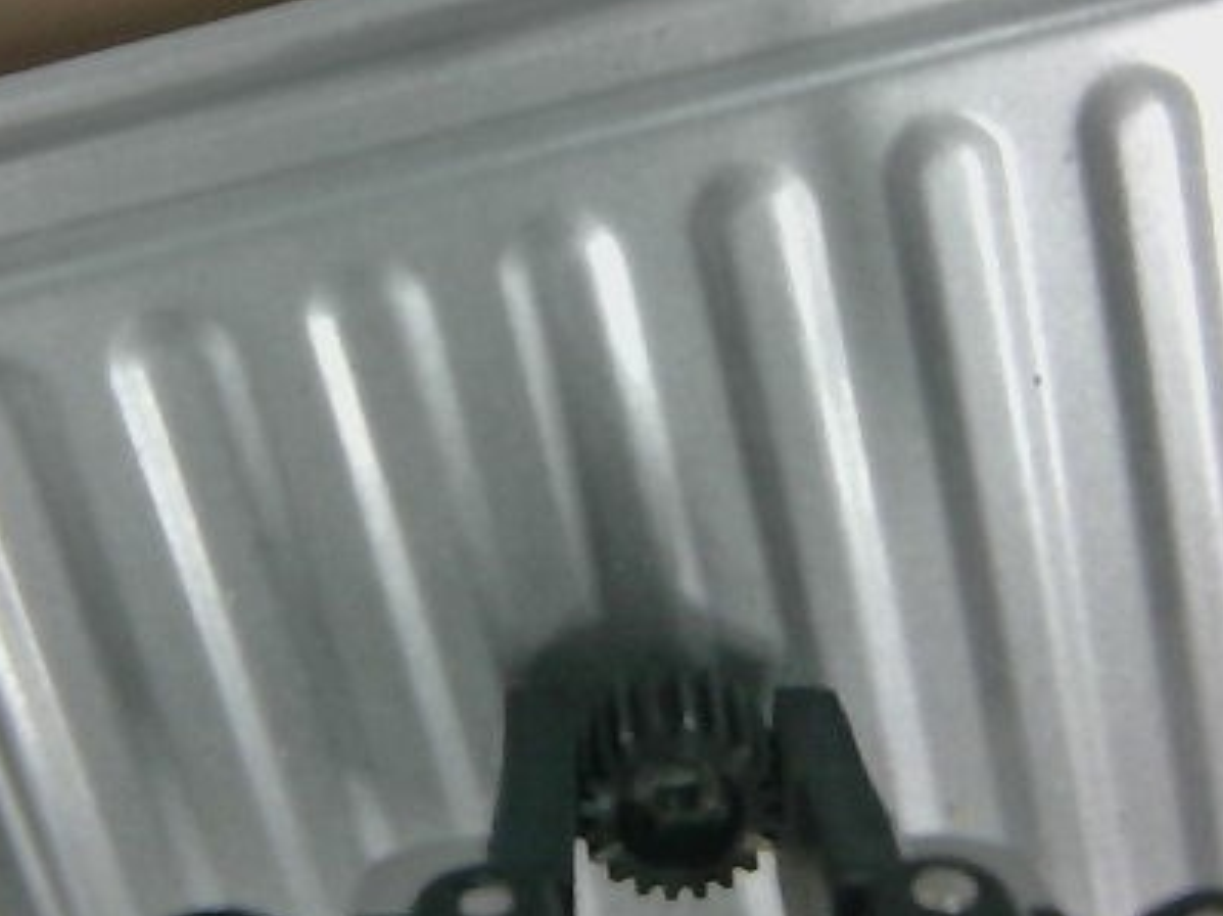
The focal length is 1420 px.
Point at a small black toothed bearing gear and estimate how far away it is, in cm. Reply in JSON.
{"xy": [678, 804], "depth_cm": 14.4}
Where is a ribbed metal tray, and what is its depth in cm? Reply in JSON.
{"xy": [933, 274], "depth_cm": 14.7}
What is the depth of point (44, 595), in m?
0.150
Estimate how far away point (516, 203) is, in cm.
14.3
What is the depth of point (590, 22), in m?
0.139
